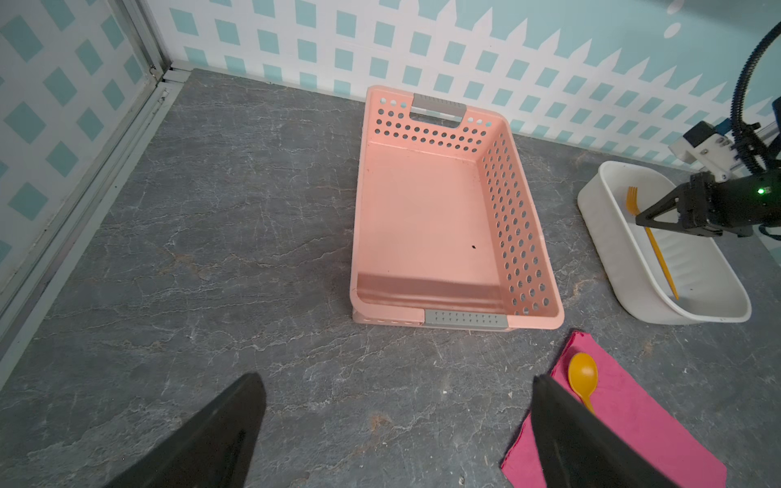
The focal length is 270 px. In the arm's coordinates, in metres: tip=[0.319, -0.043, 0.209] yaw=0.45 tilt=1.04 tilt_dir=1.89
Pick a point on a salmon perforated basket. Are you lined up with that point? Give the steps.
Salmon perforated basket: at (524, 236)
Going straight down, the gripper lands at: (346, 410)
Error right in the picture ≈ 0.195 m
Error up in the picture ≈ 0.168 m
Picture right, in the arm's axes = (cos(yaw), sin(yaw)) = (cos(0.45), sin(0.45)) = (0.900, 0.435)
Picture up, in the arm's axes = (-sin(yaw), cos(yaw)) = (-0.435, 0.900)
Move = error right × picture right + error up × picture up = 0.195 × (0.900, 0.435) + 0.168 × (-0.435, 0.900) = (0.102, 0.236) m
Target = tip + move = (0.319, -0.043) + (0.102, 0.236) = (0.421, 0.193) m
Distance to move = √(0.102² + 0.236²) = 0.257 m
Lined up (within 0.02 m)? 0.257 ≥ 0.02, so no
